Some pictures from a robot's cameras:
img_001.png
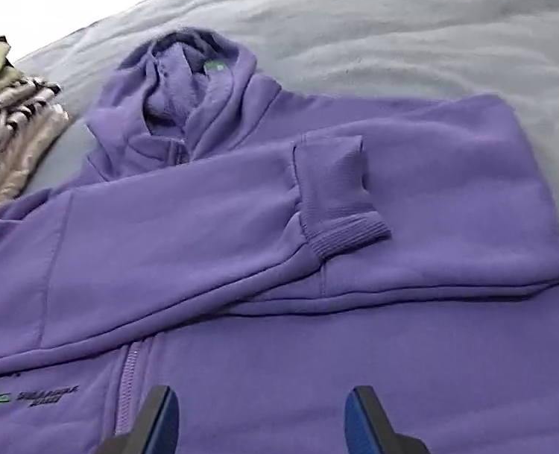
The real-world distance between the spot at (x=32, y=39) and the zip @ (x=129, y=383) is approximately 134.1 cm.
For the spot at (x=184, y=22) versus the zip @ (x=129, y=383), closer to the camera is the zip @ (x=129, y=383).
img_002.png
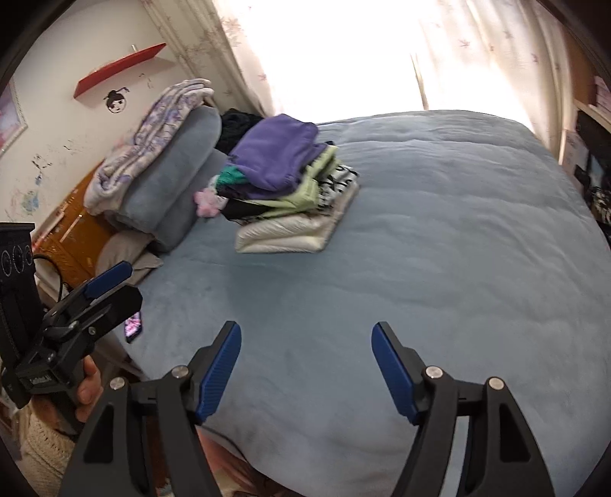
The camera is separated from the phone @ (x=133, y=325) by 61.6 cm.
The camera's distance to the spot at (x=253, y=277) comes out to 57.0 cm.
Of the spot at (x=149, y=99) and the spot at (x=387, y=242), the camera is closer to the spot at (x=387, y=242).
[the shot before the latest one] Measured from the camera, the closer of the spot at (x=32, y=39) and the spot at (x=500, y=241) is the spot at (x=500, y=241).
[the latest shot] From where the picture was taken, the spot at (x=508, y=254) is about 35.5 cm away.
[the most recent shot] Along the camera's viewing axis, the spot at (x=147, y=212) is 68.9 cm out.
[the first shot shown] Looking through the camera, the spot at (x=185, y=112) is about 42.3 cm away.
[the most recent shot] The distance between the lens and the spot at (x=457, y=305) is 34.8 cm.
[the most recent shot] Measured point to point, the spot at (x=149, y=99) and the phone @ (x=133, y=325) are 136.0 cm apart.
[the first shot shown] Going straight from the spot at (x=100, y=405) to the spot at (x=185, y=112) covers 28.8 cm.
